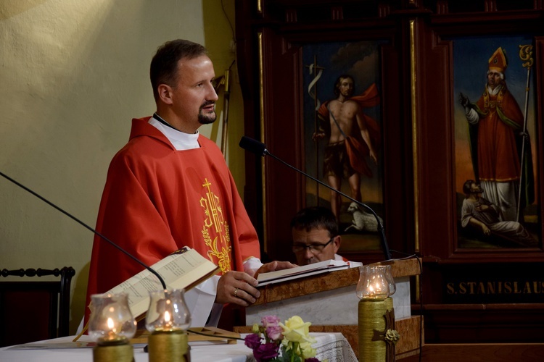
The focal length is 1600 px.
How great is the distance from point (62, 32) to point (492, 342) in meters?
3.27

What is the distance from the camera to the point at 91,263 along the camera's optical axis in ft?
22.1

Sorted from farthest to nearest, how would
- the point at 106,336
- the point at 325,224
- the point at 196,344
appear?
the point at 325,224 > the point at 196,344 > the point at 106,336

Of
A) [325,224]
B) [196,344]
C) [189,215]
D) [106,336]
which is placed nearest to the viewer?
[106,336]

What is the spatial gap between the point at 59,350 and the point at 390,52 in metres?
5.89

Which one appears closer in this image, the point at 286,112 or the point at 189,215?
the point at 189,215

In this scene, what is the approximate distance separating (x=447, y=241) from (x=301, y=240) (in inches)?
44.5

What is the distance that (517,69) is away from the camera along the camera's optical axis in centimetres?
999

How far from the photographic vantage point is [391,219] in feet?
32.9

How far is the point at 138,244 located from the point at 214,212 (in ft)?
3.65

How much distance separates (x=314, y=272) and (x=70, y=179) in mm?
4614

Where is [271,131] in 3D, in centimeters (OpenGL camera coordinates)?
(0, 32, -1020)

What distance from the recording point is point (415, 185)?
9.85 m

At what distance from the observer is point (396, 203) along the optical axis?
10.1 meters

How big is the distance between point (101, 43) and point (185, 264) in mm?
5553

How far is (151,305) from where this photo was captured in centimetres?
307

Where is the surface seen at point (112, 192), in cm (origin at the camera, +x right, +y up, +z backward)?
(-69, -5, -690)

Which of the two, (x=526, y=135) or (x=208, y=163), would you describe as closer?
(x=208, y=163)

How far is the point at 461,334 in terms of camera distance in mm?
9727

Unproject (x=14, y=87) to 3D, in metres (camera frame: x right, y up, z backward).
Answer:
(-1.59, 0.58, -9.92)

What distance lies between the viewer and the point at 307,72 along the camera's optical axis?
1030 centimetres

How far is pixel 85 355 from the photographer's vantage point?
14.3 feet

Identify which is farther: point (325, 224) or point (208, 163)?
point (325, 224)
